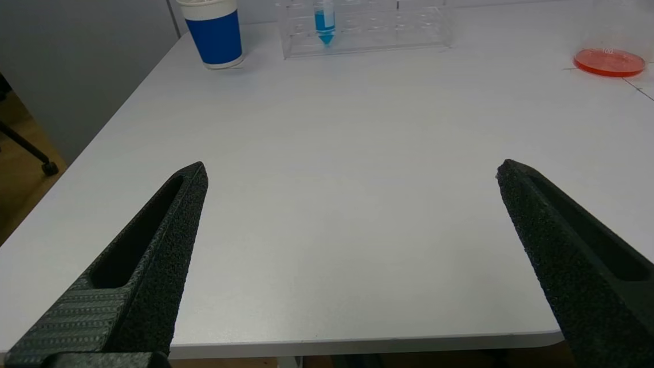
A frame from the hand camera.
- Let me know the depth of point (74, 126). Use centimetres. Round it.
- roughly 92 centimetres
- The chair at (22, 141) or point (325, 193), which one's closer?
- point (325, 193)
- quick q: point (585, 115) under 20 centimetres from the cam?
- no
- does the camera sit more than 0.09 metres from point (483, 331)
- yes
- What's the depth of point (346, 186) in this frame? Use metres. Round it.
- roughly 0.31 metres
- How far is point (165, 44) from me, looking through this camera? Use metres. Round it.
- roughly 0.76 metres
